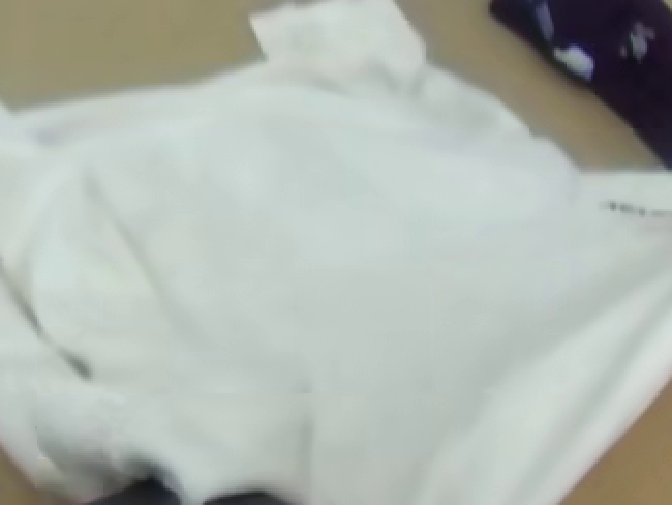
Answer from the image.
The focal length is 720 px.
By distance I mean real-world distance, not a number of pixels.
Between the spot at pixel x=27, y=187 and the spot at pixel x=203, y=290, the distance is 0.113 metres.
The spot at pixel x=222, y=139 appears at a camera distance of 0.460 metres.
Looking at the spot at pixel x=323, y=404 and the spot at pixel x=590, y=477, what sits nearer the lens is the spot at pixel x=323, y=404.
